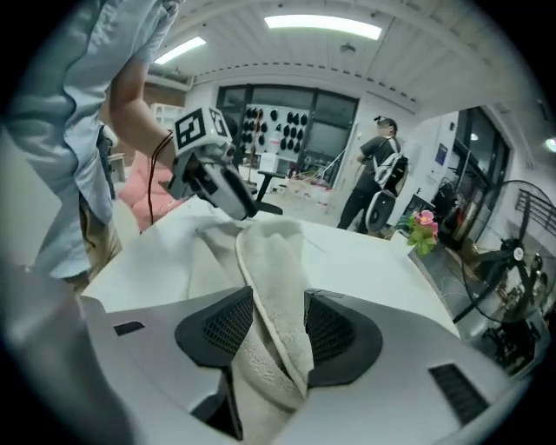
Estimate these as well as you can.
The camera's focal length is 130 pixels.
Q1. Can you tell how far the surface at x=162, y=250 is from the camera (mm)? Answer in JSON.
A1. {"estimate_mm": 174}

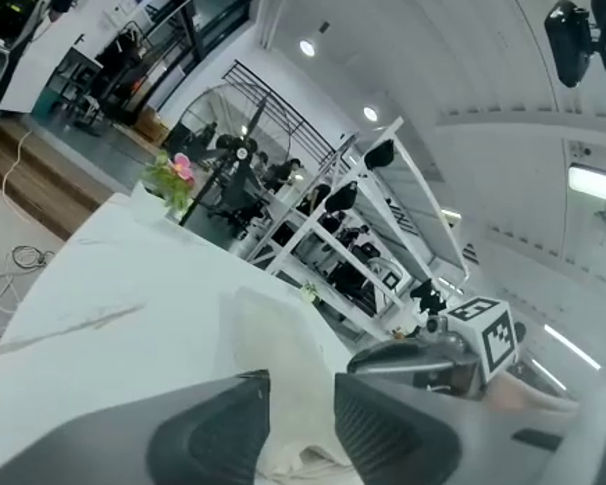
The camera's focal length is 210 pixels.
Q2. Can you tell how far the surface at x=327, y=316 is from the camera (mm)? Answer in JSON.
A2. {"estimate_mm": 2688}

